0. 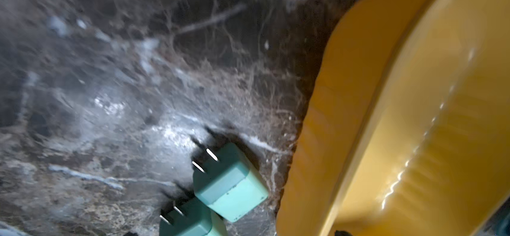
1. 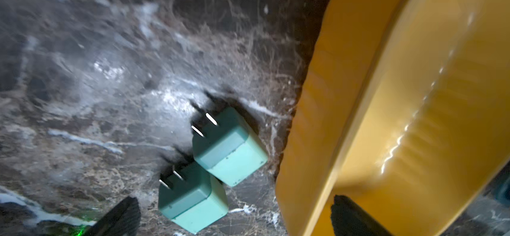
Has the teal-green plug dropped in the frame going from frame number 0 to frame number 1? no
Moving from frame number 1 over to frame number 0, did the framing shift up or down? up
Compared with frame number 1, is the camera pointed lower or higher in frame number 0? higher
